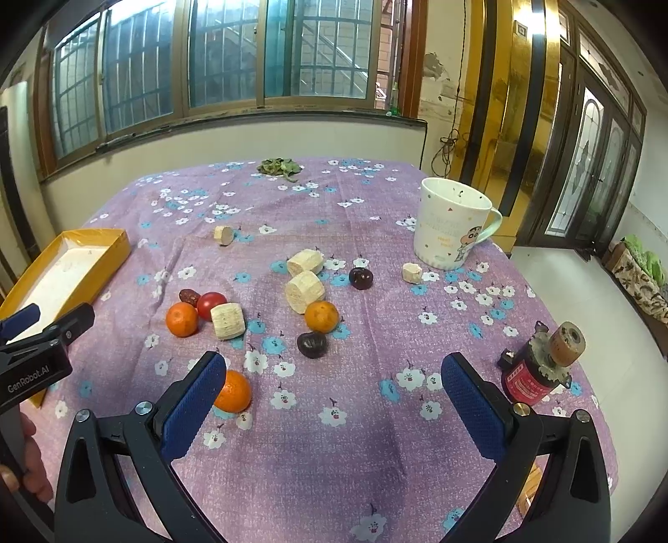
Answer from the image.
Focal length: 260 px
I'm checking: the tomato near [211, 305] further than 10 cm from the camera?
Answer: yes
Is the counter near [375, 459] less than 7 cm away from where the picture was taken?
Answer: no
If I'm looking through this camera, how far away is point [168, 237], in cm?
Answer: 36.6 cm.
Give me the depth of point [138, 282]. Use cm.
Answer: 27.9 cm from the camera.
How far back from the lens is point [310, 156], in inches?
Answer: About 49.7 in from the camera.
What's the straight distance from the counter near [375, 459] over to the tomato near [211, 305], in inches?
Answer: Estimated: 7.9 in.
